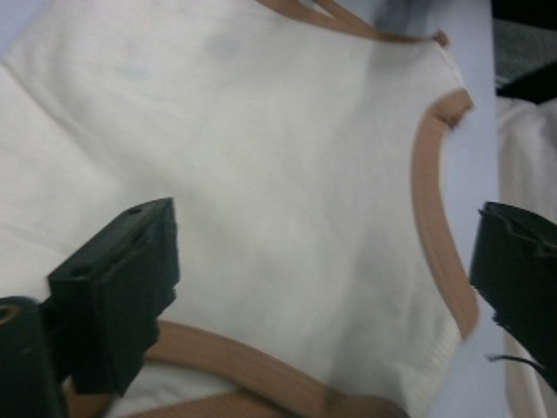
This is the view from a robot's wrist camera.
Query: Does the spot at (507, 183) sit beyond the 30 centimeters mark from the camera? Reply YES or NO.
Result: NO.
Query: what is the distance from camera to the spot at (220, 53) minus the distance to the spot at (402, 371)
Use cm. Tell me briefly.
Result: Looks like 8.0 centimeters.
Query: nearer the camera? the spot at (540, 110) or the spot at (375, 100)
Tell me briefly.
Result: Closer: the spot at (375, 100)
